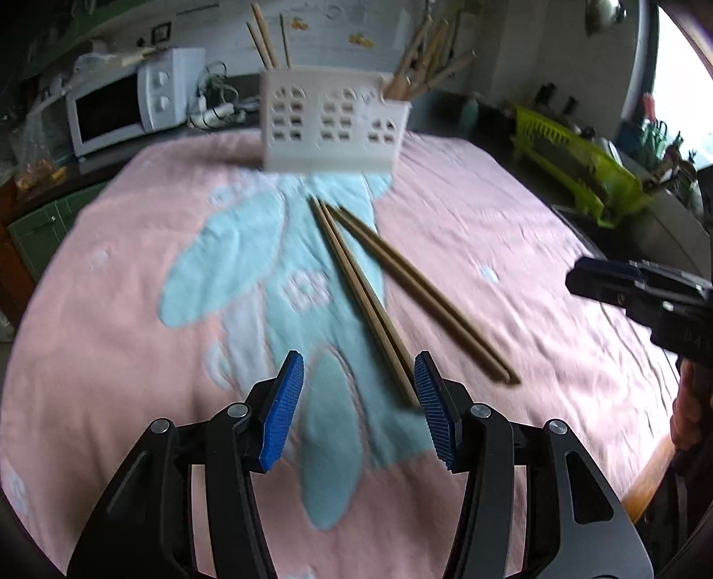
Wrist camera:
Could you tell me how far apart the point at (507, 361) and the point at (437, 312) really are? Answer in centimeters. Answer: About 6.8 cm
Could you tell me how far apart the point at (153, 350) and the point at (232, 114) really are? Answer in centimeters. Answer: About 79.5 cm
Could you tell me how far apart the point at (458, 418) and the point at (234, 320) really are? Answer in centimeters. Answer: About 15.7 cm
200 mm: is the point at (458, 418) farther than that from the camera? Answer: No
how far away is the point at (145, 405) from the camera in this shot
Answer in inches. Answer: About 4.7 in
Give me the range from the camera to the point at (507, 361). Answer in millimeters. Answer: About 181 mm
